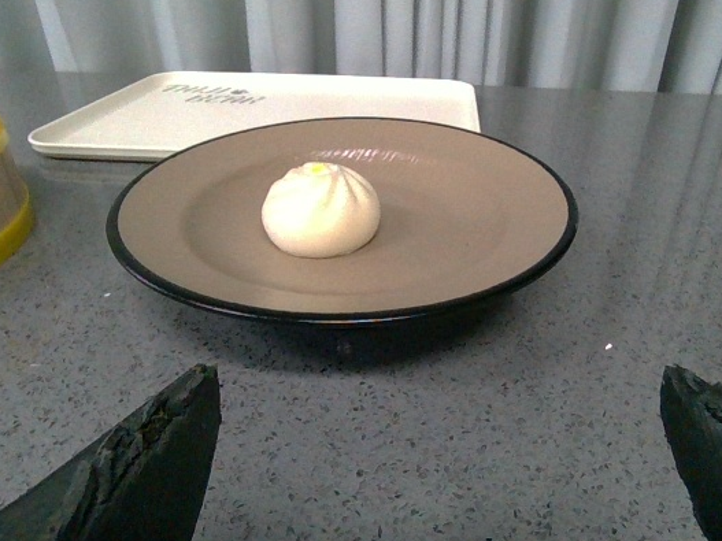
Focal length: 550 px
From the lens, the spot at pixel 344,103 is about 23.4 inches away.
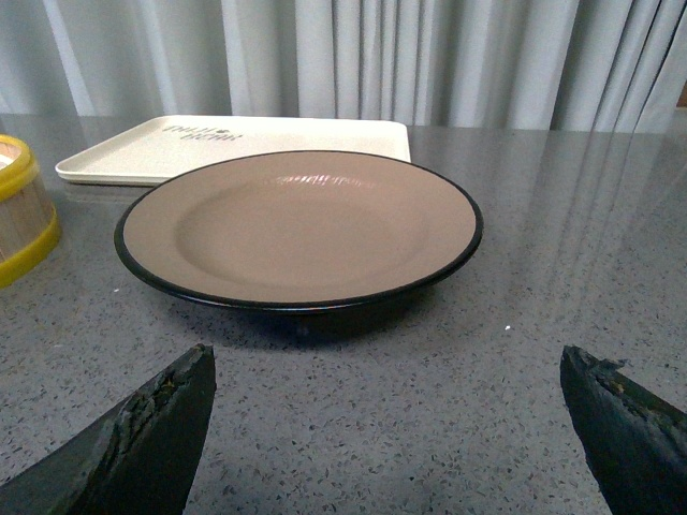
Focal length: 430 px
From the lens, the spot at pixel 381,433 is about 7.3 inches away.
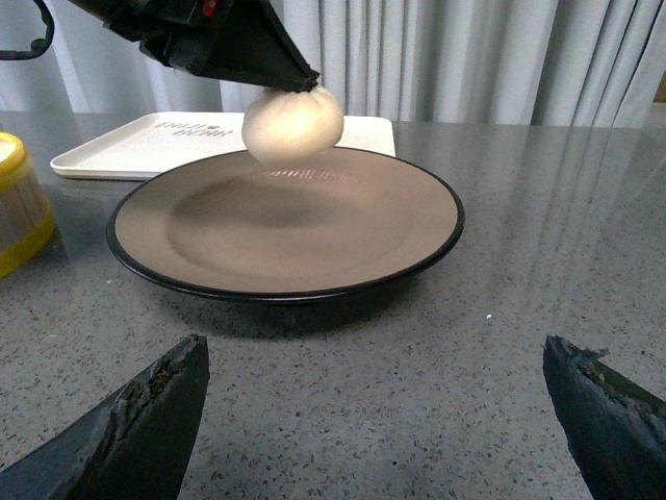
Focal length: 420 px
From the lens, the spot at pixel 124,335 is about 9.1 inches away.
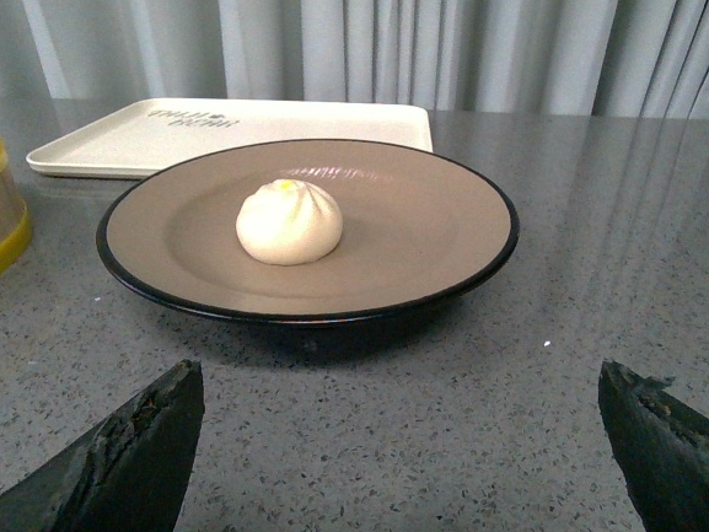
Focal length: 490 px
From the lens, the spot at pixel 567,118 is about 26.0 inches away.
